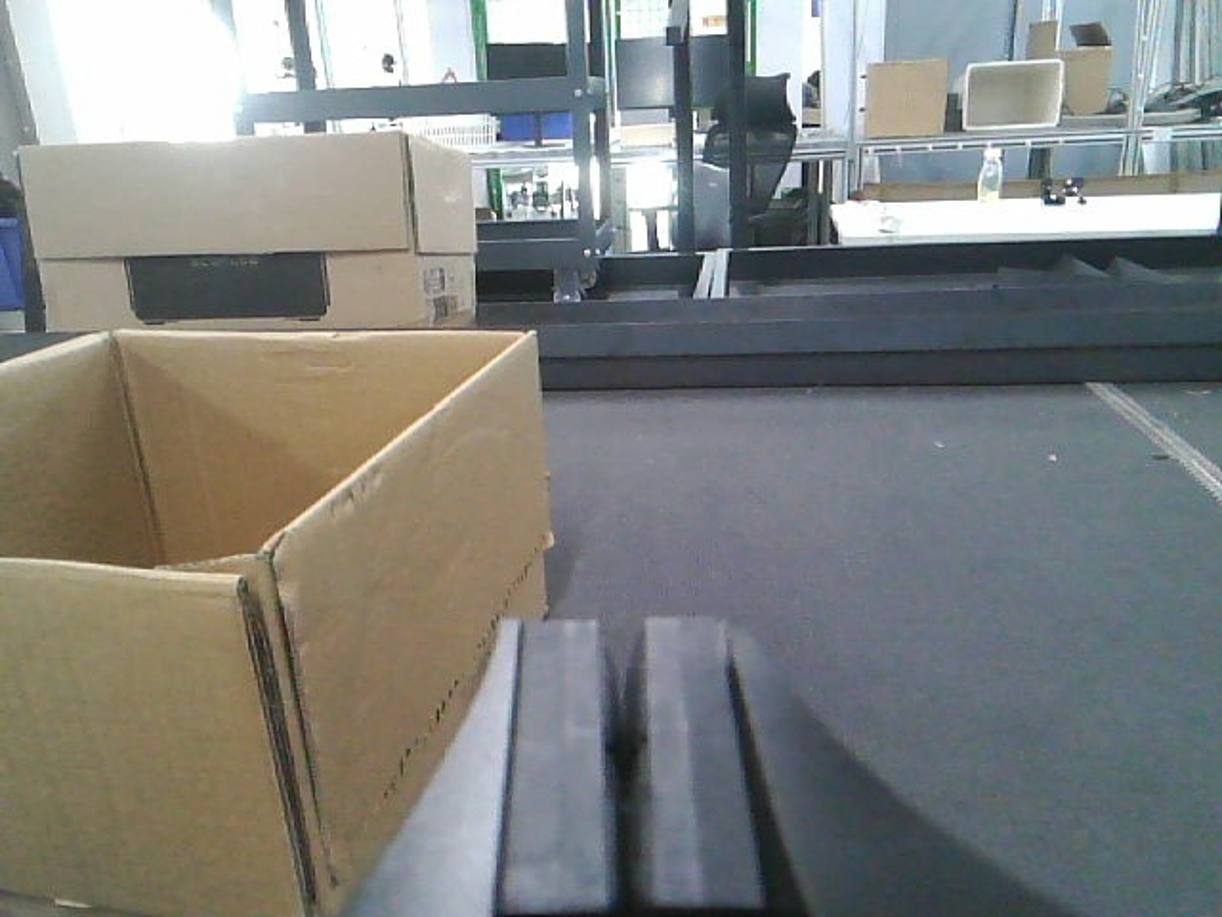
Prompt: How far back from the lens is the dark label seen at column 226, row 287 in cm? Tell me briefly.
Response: Around 112.1 centimetres.

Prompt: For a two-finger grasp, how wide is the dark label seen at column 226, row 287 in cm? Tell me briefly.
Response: About 7.9 centimetres across.

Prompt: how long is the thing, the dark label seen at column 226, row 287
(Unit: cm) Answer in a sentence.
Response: It measures roughly 25.0 centimetres.

